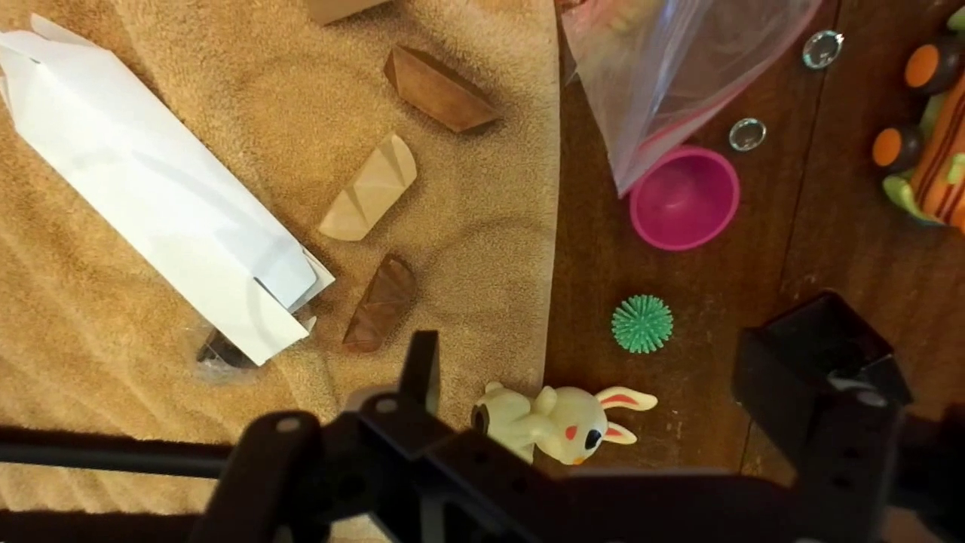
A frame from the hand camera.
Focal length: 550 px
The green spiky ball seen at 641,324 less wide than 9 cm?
yes
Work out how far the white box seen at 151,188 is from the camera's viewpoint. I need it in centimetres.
I'd estimate 26.0 cm.
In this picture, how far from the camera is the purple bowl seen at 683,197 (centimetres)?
33.5 cm.
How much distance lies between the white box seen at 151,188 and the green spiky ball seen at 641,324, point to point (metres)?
Looks like 0.283 m.
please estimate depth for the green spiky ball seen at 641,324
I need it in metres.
It's about 0.355 m away.
